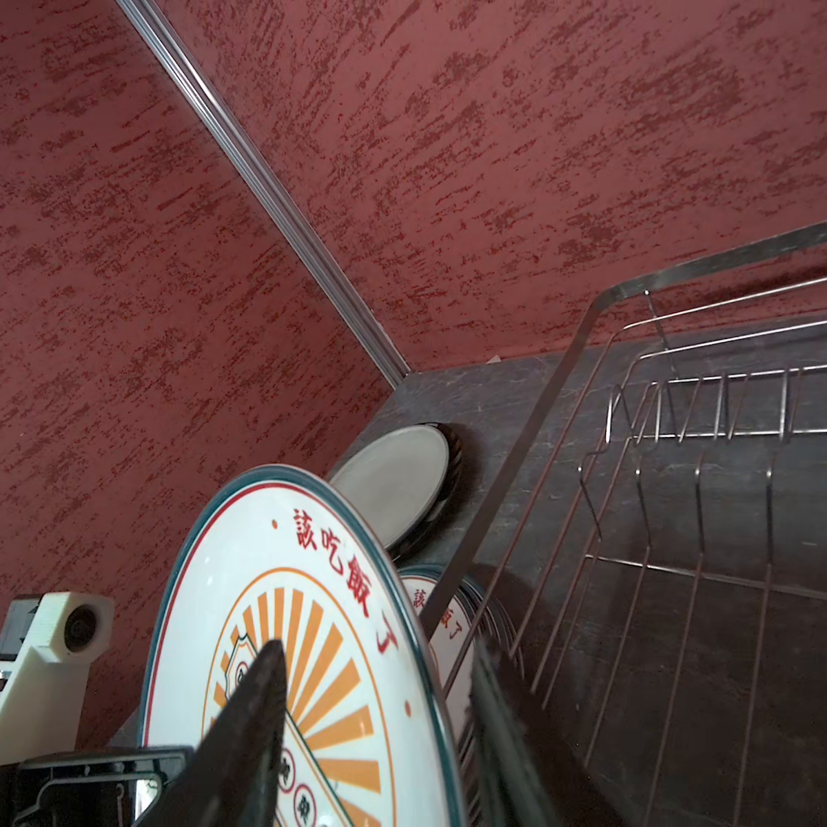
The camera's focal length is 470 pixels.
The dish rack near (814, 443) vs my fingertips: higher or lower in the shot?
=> higher
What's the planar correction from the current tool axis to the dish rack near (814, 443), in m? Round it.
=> right by 0.30, then down by 0.07
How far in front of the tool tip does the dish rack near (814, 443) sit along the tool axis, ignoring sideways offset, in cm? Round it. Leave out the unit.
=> 20
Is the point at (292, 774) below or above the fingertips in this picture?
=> below
